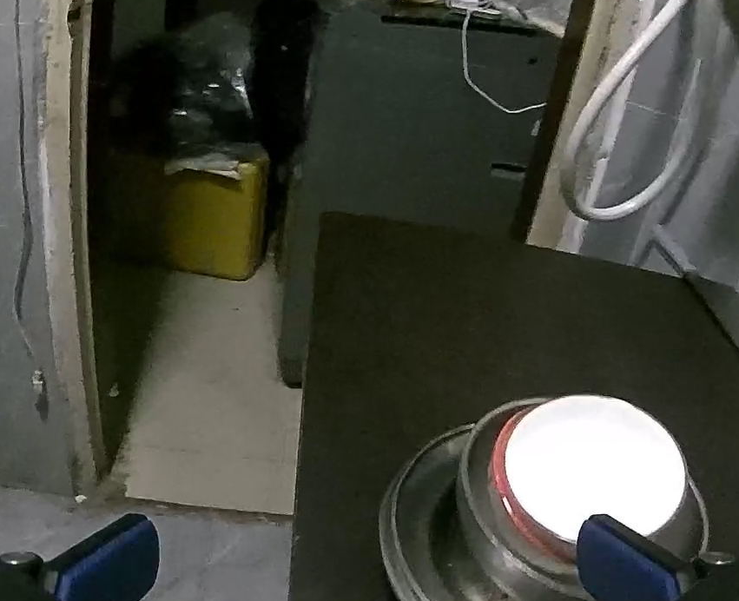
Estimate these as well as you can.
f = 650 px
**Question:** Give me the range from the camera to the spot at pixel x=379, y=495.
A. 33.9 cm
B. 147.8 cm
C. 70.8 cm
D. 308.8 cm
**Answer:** A.

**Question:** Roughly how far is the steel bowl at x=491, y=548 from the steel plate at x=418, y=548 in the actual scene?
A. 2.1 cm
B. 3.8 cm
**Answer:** B.

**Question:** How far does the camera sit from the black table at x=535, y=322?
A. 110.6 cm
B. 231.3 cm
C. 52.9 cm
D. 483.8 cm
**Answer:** C.

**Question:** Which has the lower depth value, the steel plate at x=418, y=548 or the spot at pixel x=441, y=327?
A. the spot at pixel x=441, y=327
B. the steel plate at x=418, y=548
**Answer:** B.

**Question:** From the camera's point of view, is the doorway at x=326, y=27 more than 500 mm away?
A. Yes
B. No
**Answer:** A.

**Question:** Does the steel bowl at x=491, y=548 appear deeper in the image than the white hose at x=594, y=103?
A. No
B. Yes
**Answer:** A.

